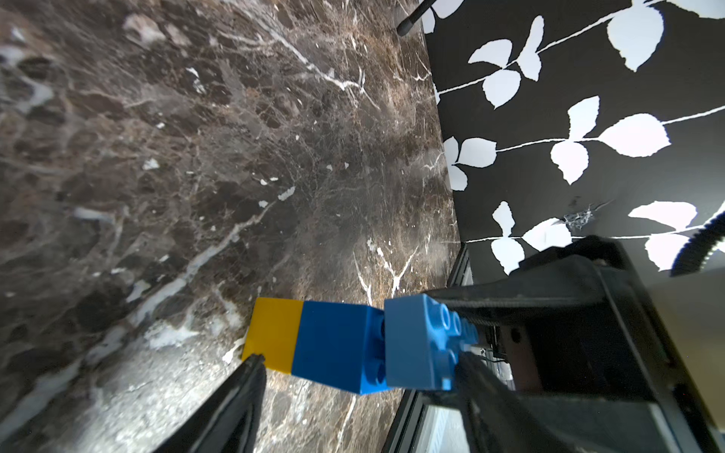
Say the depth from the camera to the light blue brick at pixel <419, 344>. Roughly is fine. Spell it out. ninety-seven millimetres
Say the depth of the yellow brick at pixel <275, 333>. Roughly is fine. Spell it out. one hundred thirty-three millimetres
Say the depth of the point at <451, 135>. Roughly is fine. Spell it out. six hundred ninety-five millimetres
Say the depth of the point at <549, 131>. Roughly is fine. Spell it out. five hundred ninety millimetres
